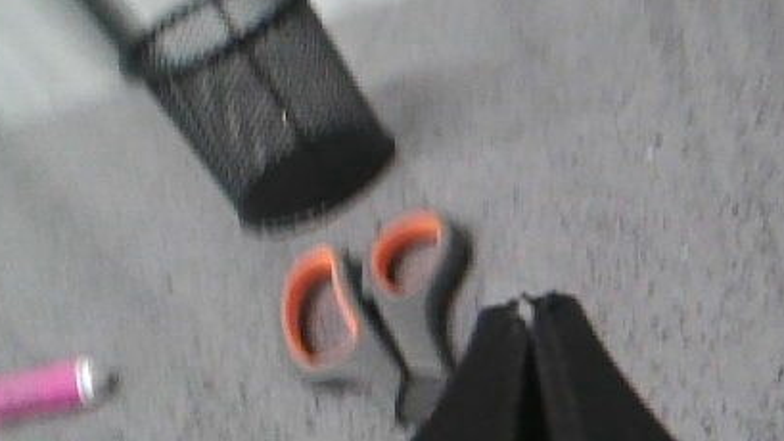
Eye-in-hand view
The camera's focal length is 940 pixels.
gripper tip distance to the magenta pen (m): 0.327
distance camera to the scissors (m): 0.329
the scissors L-R distance from jaws (m; positive means left): 0.053
